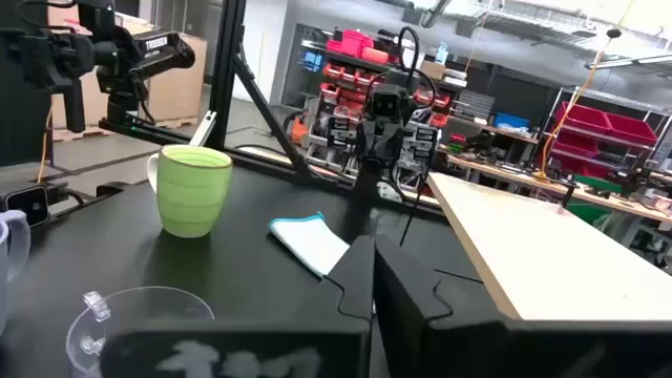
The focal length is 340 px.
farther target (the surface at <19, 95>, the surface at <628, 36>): The surface at <628, 36>
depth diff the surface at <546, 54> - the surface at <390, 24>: -0.62 meters
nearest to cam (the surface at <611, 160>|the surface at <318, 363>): The surface at <318, 363>
